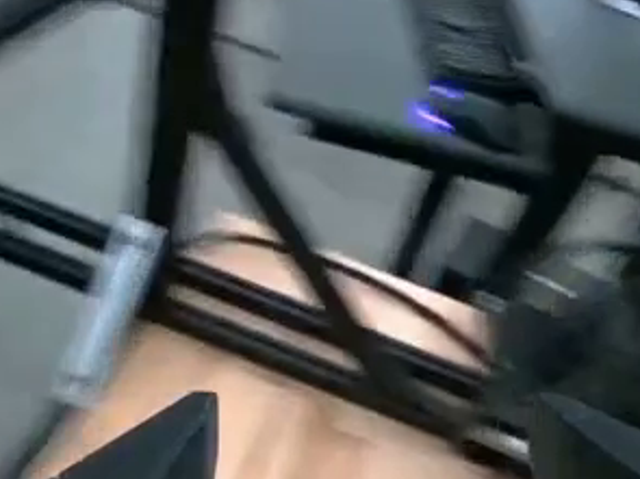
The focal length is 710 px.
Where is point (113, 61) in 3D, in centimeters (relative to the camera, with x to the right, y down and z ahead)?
(-76.4, -65.3, 266.3)

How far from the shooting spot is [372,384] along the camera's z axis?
592 millimetres

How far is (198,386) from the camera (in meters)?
0.575

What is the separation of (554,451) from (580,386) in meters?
0.352

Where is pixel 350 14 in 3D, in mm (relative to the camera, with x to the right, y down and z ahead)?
(44, -329, 1069)

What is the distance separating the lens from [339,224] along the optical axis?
2211 millimetres

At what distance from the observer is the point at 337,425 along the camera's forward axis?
57.9cm

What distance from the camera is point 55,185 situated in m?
2.056

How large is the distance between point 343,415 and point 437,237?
2.850 ft

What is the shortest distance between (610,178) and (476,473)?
1.527 feet

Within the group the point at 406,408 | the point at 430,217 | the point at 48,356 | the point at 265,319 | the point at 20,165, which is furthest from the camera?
the point at 20,165

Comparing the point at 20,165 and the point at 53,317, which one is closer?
the point at 53,317

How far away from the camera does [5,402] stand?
1485 mm

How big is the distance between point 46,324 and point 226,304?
119.4cm

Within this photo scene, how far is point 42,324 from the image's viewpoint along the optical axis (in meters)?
1.671

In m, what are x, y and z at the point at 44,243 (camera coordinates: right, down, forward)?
(-0.252, 0.005, 0.643)

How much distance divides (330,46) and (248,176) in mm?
511

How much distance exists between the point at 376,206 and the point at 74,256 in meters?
1.739

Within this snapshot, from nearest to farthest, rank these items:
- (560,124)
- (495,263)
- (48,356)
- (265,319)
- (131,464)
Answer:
(131,464) < (265,319) < (560,124) < (495,263) < (48,356)

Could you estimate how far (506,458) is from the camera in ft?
1.940

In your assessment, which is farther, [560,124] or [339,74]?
[339,74]

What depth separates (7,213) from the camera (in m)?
0.659

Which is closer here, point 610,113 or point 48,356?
point 610,113
